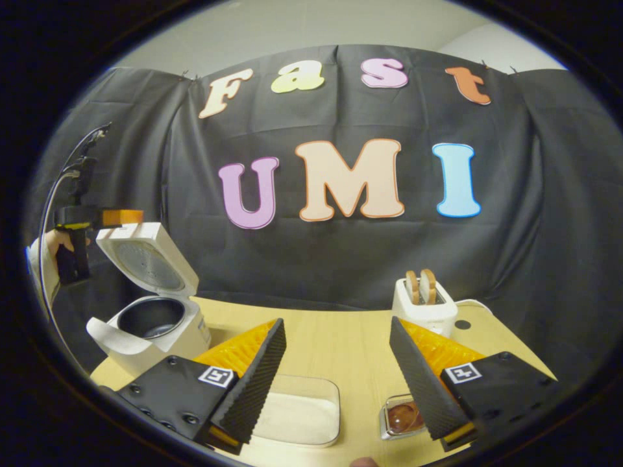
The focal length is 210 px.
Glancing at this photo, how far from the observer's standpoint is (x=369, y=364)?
0.40 metres

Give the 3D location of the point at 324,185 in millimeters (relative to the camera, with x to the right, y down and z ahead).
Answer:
(42, -193, 718)

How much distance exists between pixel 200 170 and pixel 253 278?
22.53 inches

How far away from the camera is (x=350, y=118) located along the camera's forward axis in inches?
26.59

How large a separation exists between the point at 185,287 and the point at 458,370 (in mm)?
516

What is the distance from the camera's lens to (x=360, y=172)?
2.245ft

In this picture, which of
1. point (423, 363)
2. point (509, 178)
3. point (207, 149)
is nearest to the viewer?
point (423, 363)

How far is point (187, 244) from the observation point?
78.2 centimetres

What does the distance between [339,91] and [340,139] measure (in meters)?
0.27

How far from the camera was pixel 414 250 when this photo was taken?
66.9 centimetres

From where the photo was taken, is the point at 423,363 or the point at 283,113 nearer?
the point at 423,363

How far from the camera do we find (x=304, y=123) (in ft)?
2.29

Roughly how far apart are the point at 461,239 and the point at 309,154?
25.49 inches

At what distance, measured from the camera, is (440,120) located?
1.924 feet

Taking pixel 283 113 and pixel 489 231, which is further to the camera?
pixel 283 113

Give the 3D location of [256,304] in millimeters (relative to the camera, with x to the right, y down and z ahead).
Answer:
(-246, 346, 842)

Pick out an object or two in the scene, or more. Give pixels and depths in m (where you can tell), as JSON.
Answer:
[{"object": "toaster", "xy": [423, 309], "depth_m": 0.371}, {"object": "rice cooker", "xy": [149, 324]}, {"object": "worktop", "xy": [339, 344], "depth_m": 0.495}, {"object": "chopstick holder", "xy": [402, 417]}]

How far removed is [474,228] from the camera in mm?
577
